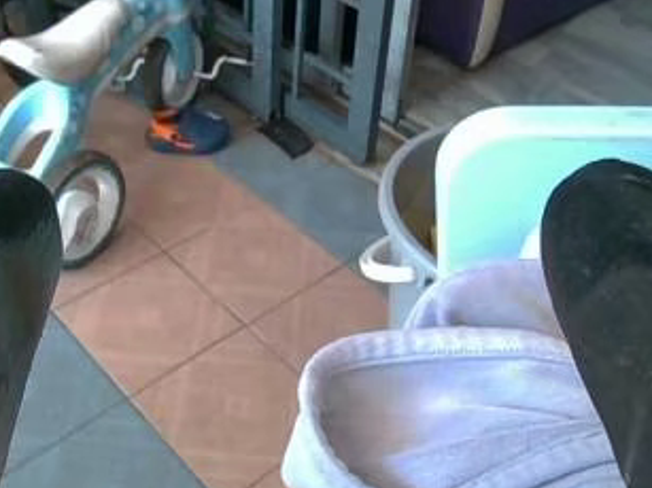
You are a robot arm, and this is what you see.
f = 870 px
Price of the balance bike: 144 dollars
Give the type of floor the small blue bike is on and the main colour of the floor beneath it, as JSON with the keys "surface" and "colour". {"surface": "tiled floor", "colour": "orange-brown"}
Checking: how far is the lavender garment at column 459, row 423 from my camera right now? Answer in a sentence. From where the picture was taken, the lavender garment at column 459, row 423 is about 26.3 cm away.
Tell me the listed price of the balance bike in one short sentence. The balance bike is listed at 144 dollars.
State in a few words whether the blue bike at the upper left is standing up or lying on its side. Standing up
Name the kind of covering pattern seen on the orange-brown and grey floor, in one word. Tiled
Quick one: depth of the point at column 251, row 206? Answer in a sentence. The z-distance from the camera to the point at column 251, row 206 is 123.9 cm.
What's the depth of the point at column 342, row 300 in this frame? Answer in a sentence. The distance between the camera and the point at column 342, row 300 comes out to 112.0 cm.
